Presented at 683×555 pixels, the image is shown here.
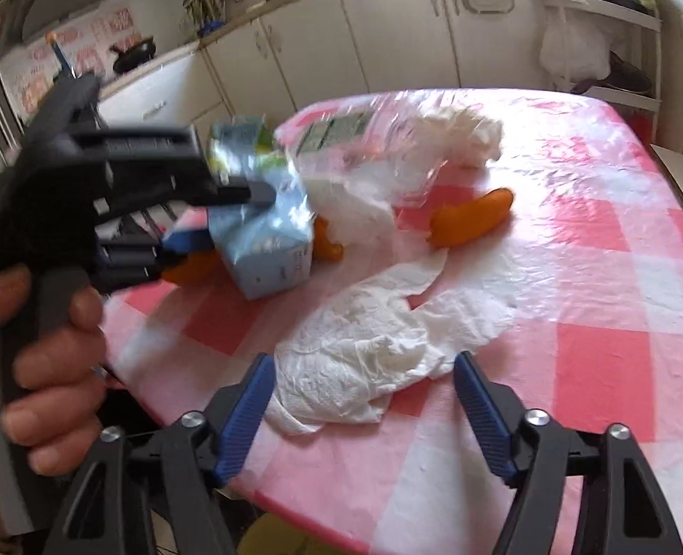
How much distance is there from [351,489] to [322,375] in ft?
0.185

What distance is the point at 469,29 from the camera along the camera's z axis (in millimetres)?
708

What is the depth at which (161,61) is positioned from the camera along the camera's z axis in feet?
2.993

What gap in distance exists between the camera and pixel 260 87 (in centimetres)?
119.2

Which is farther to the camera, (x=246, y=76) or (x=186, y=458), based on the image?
(x=246, y=76)

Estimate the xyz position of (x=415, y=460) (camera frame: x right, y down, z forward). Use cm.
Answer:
(2.8, 7.1, 10.1)

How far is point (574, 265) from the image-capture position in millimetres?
134

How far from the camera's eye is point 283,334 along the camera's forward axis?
0.167m

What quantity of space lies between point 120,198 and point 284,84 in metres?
1.335

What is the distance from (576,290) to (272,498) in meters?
0.177

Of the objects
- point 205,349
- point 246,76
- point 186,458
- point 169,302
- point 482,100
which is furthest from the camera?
point 246,76

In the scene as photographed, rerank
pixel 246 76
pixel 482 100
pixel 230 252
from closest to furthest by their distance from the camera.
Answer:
pixel 230 252 < pixel 482 100 < pixel 246 76

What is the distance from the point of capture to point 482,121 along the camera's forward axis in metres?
0.162

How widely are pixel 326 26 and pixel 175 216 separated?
0.895 m

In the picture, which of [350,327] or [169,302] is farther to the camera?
[169,302]

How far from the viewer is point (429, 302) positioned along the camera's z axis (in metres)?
0.149

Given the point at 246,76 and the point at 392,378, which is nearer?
the point at 392,378

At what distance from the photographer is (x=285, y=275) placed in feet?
0.577

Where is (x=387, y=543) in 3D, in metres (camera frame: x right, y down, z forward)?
(0.015, 0.098, 0.080)

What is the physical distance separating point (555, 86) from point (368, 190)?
99.4 centimetres

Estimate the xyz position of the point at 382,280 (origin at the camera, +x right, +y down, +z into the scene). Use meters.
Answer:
(0.023, 0.002, 0.171)

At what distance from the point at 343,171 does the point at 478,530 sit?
189 millimetres

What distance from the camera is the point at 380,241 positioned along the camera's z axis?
0.194m
